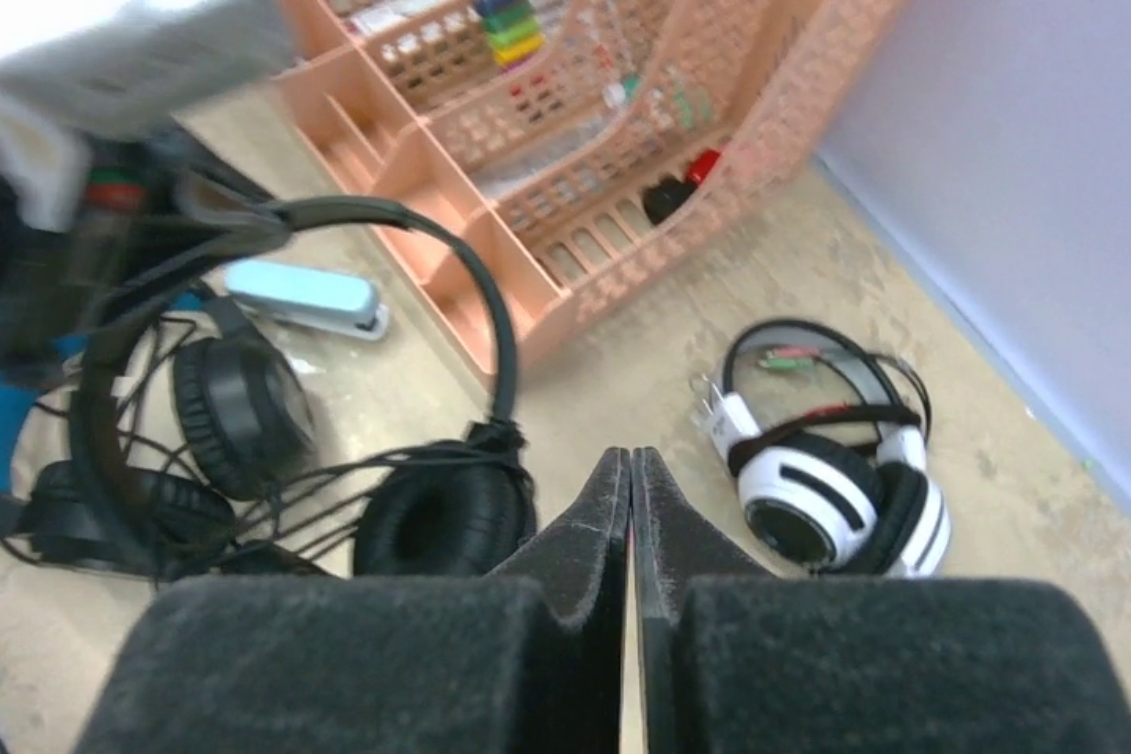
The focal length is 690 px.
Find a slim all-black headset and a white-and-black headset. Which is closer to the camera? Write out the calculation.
Slim all-black headset: pixel (446, 519), depth ~ 23.9 cm
White-and-black headset: pixel (849, 514), depth ~ 42.3 cm
Depths: 23.9 < 42.3
Closer to the camera: slim all-black headset
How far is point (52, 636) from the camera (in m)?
0.415
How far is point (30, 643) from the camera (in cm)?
41.2
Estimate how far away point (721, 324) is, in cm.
55.2
